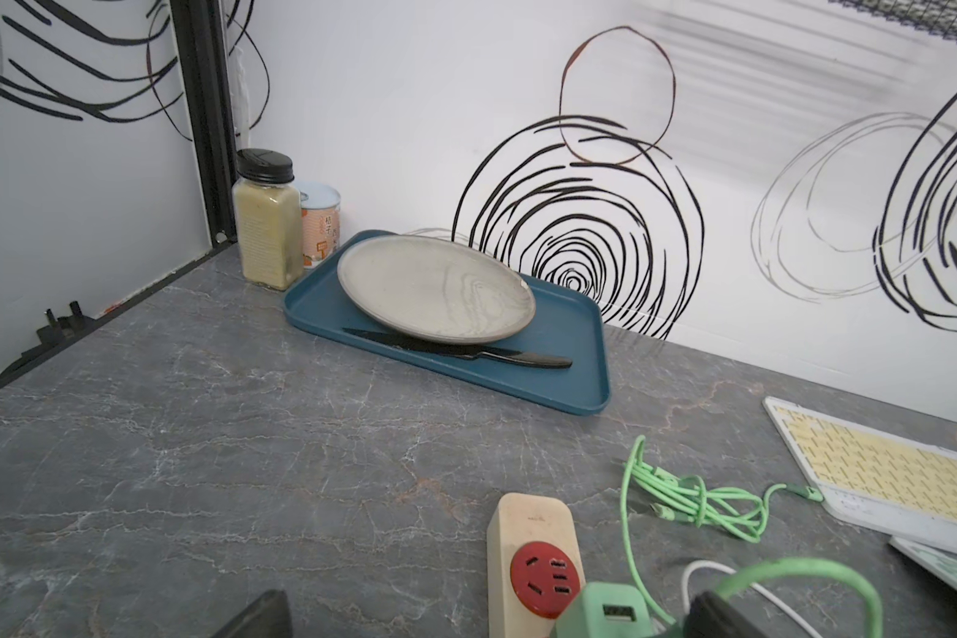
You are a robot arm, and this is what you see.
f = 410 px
If the spice jar at x=266, y=222 were shoved sideways into the beige power strip at x=532, y=527, which side of the spice jar at x=266, y=222 would take the hit, left or right, as the camera sees it?
Answer: right
Does the beige power strip at x=532, y=527 fall short of being as far from the camera as the spice jar at x=266, y=222?
Answer: yes
Towing the spice jar at x=266, y=222 and the beige power strip at x=532, y=527 away from the lens together, is the spice jar at x=266, y=222 the trailing one?
Answer: no
Reading the picture as a north-up map, is the spice jar at x=266, y=222 further south than the beige power strip at x=532, y=527?
Answer: no
After spinning the image a full circle, would the spice jar at x=266, y=222 lie left or right of centre?
Answer: left
